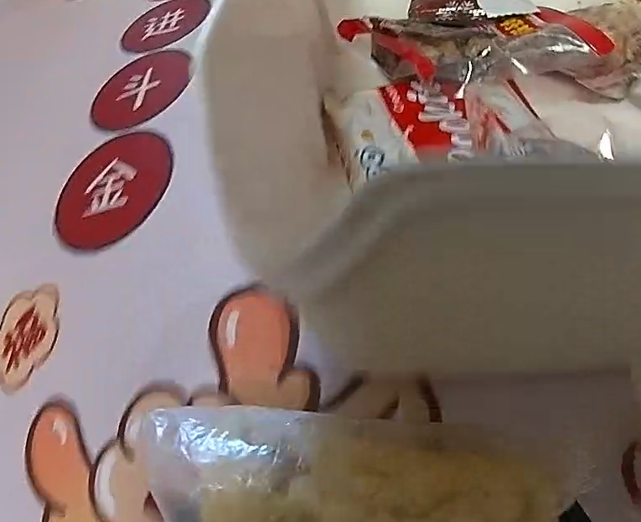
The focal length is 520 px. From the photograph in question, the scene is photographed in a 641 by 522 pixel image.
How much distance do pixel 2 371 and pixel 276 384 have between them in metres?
0.11

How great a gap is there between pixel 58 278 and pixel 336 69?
133mm

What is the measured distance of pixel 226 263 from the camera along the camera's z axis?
16.7cm

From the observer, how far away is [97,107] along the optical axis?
23.7cm

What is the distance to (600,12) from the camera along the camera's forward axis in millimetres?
179

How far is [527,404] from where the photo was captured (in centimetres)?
12.5

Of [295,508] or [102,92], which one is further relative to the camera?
[102,92]

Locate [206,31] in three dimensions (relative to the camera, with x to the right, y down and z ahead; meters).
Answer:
(-0.020, -0.041, 0.083)

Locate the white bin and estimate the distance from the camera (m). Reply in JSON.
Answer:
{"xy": [586, 260], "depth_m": 0.073}

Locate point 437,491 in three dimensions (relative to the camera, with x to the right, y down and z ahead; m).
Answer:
(0.022, 0.043, 0.089)

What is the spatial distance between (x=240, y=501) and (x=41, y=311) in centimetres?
12.6

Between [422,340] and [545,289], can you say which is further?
[422,340]

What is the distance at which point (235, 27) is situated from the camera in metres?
0.09

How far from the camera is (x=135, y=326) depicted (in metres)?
0.16

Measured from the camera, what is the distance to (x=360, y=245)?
0.07 meters

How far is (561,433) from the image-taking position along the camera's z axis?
11.9 cm

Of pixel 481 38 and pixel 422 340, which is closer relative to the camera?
pixel 422 340

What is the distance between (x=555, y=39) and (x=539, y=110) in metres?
0.03
